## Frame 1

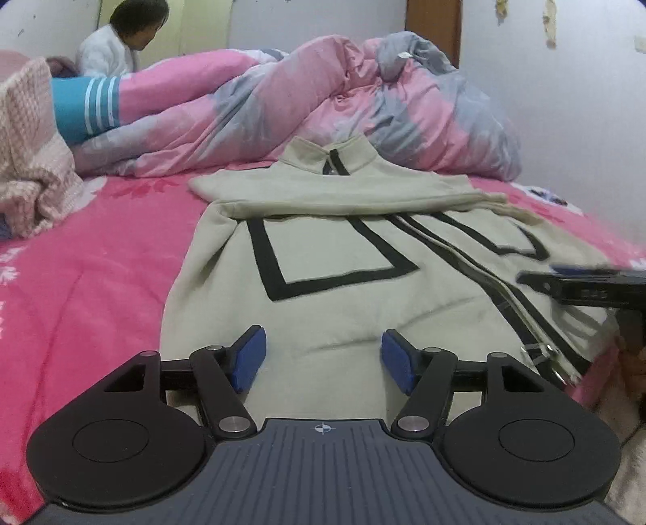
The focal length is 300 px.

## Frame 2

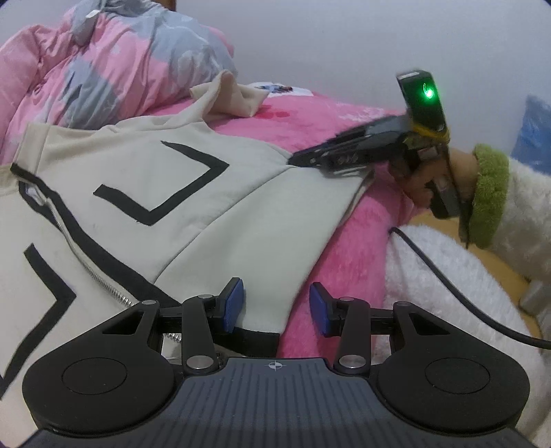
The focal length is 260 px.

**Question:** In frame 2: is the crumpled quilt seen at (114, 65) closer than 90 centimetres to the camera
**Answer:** yes

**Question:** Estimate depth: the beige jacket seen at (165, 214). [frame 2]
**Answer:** 20.4 centimetres

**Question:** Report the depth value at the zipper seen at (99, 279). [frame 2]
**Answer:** 14.8 centimetres

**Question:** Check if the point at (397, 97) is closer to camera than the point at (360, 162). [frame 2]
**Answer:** no

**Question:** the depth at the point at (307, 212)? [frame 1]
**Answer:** 29.6 centimetres

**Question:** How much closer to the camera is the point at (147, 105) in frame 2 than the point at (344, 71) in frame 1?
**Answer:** 16.6 centimetres

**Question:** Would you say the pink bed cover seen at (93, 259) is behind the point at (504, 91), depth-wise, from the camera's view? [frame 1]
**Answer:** no

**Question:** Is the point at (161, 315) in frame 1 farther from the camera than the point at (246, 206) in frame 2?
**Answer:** no

